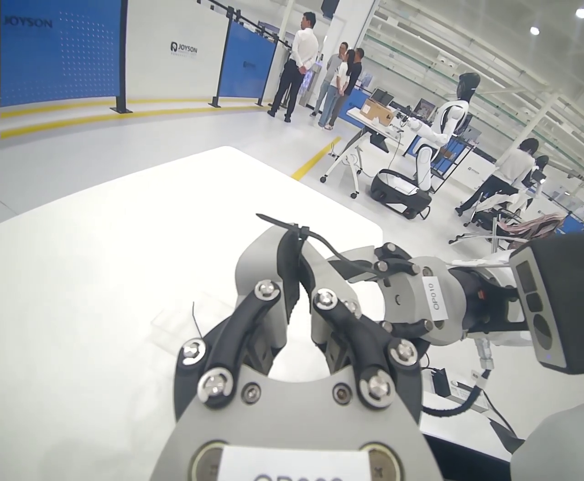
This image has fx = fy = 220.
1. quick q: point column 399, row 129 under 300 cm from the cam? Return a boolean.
True
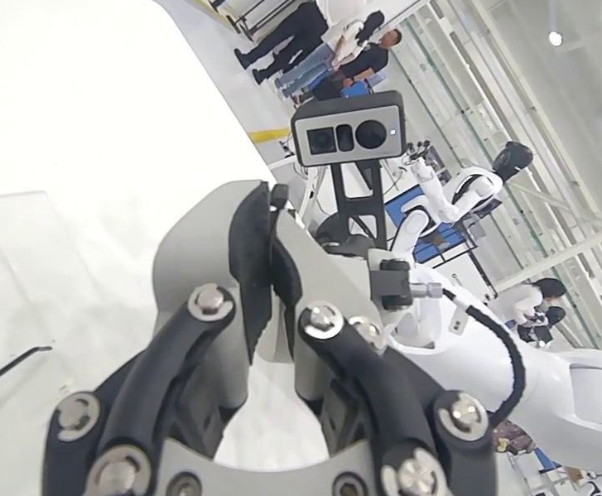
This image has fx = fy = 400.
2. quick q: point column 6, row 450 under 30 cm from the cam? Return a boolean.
True
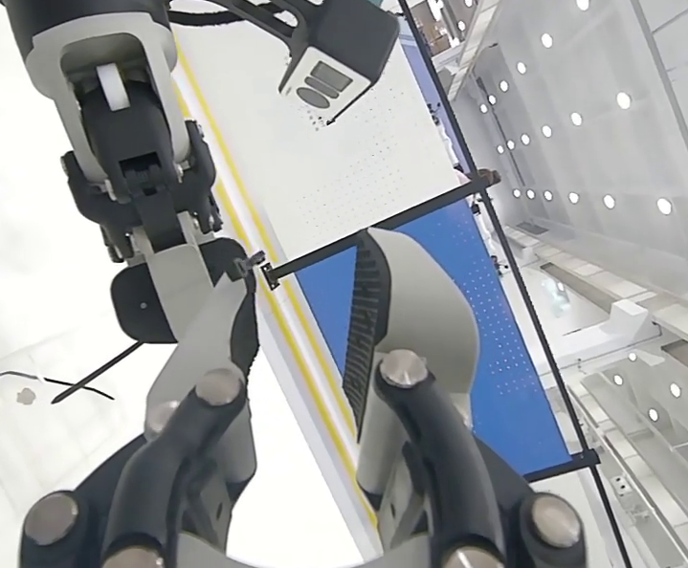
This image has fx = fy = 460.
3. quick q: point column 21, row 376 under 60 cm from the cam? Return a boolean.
True
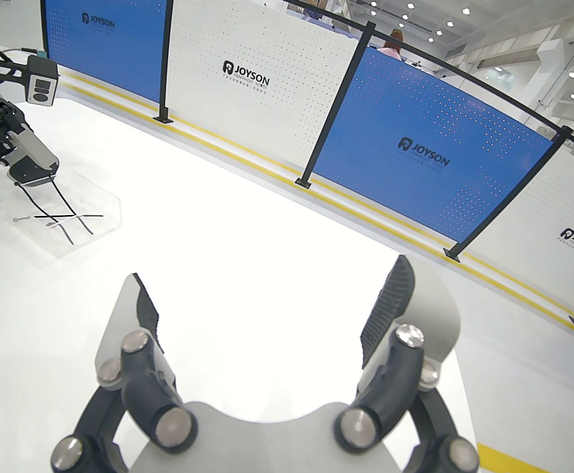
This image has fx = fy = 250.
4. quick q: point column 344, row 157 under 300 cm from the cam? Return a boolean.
True
